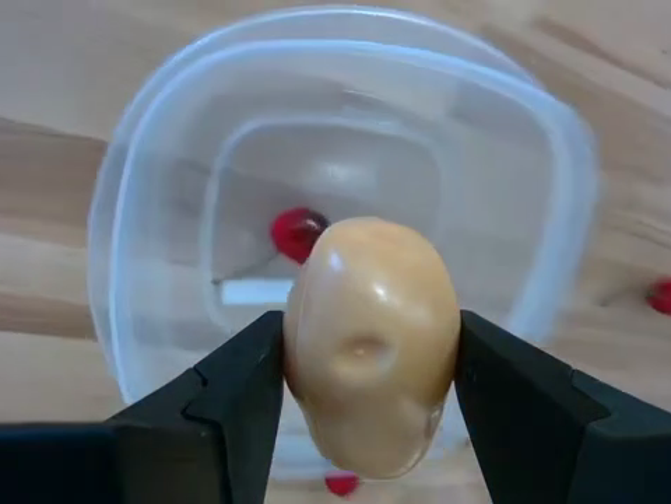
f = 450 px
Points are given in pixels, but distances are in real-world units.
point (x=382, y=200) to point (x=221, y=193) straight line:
69mm
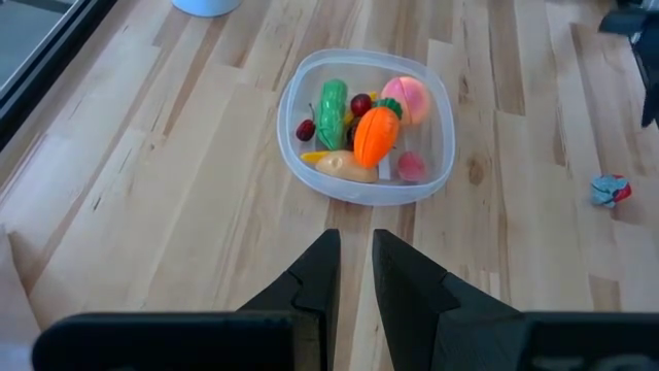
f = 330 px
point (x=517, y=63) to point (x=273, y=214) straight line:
397mm
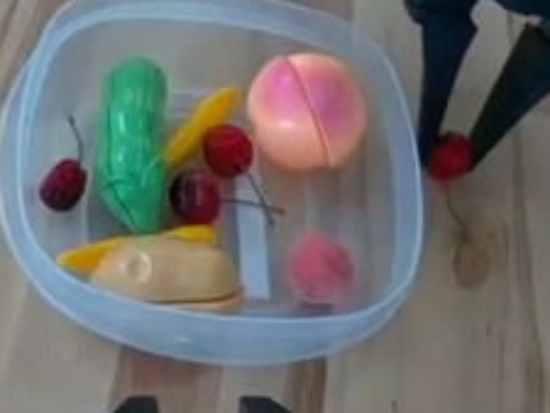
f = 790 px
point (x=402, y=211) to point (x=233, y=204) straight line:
75mm
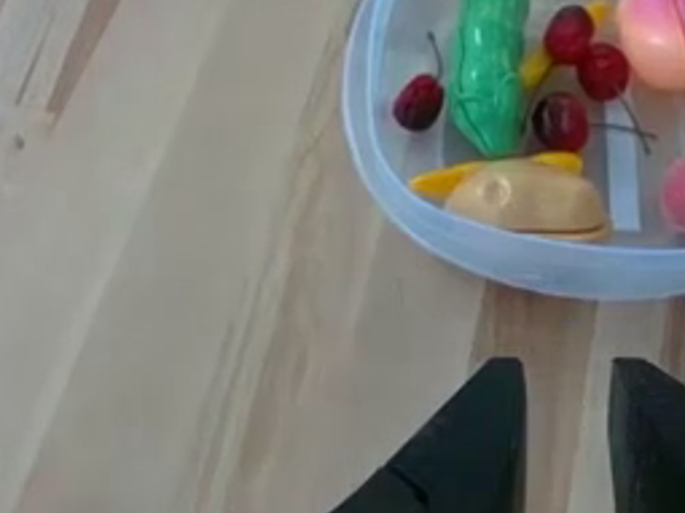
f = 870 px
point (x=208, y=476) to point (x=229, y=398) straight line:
27mm
